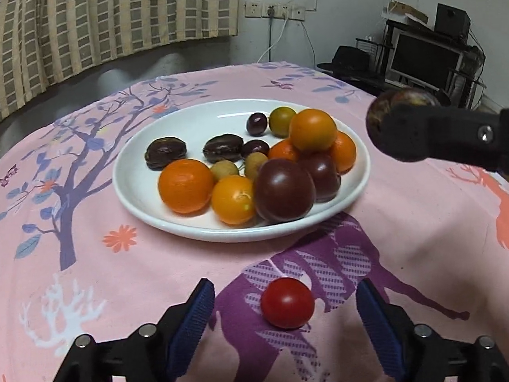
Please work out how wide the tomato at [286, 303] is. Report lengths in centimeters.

3.1 centimeters

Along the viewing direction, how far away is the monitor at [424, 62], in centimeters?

98.5 centimeters

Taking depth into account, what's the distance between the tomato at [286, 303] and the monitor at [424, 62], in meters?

1.519 meters

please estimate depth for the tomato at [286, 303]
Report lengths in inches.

5.0 inches

